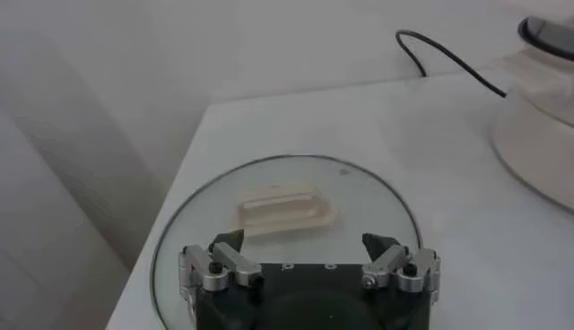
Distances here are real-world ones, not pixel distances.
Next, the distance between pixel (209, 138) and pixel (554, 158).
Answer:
46.9 centimetres.
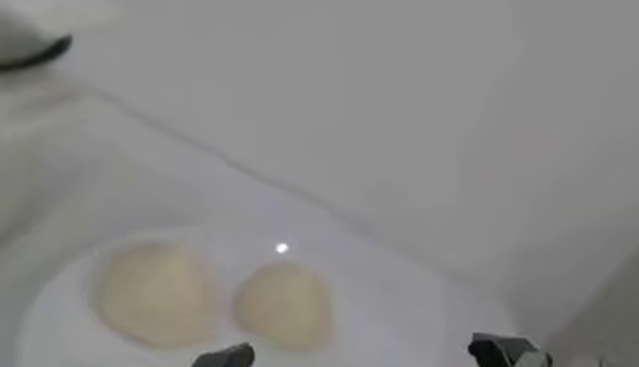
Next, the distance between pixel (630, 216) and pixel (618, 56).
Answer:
18.1 centimetres.
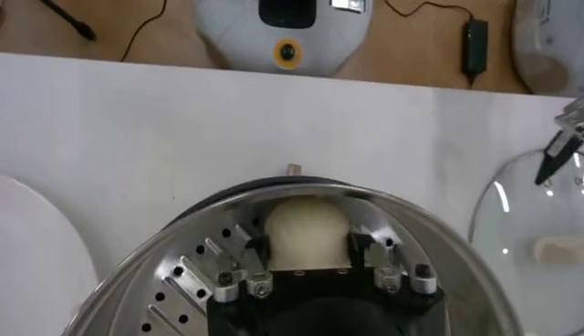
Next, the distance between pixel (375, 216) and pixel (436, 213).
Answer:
21.9 centimetres.
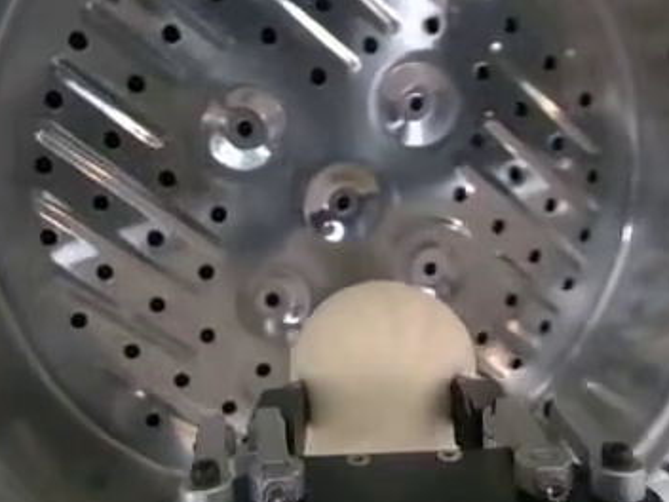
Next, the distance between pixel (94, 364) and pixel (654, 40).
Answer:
26.6 centimetres.
